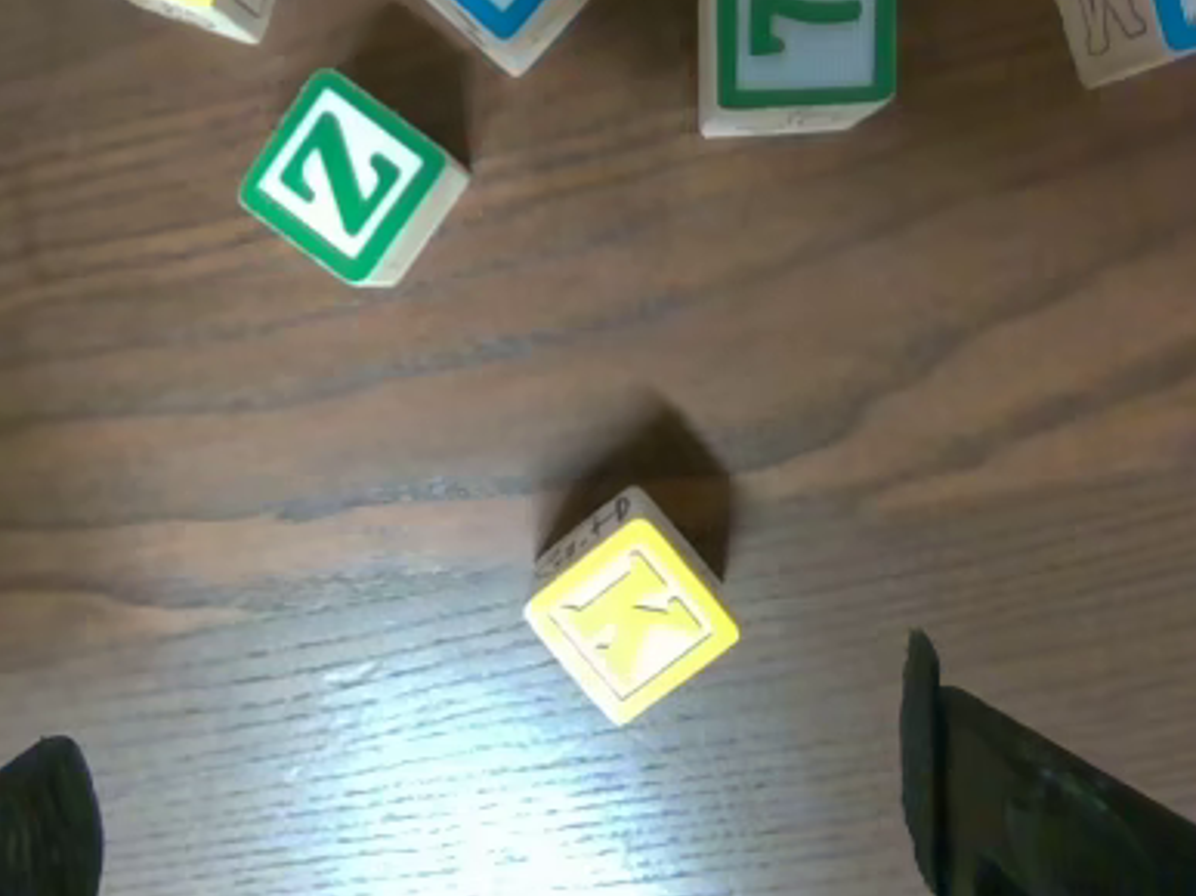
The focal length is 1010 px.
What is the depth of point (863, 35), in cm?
16.9
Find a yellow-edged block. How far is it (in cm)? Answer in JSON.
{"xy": [628, 619], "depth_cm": 18.8}
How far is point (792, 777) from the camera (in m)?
0.220
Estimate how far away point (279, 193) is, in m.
0.185
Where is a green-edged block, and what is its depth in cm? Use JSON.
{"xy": [353, 186], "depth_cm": 18.3}
